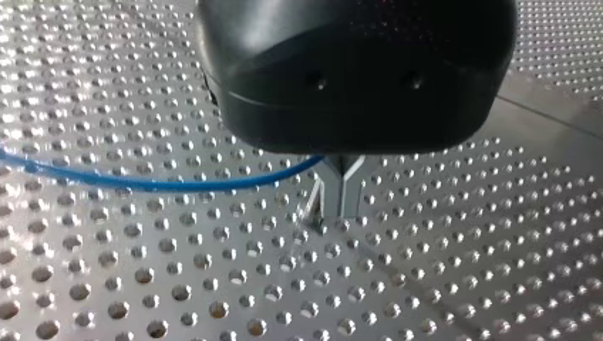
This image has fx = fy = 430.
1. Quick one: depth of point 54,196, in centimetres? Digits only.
22.9
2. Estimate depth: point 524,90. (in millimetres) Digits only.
420
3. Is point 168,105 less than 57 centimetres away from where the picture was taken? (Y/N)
Y.
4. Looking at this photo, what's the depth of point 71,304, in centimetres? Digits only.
19.4
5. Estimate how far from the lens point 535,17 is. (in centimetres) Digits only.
55.2
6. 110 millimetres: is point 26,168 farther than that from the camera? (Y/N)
Y.
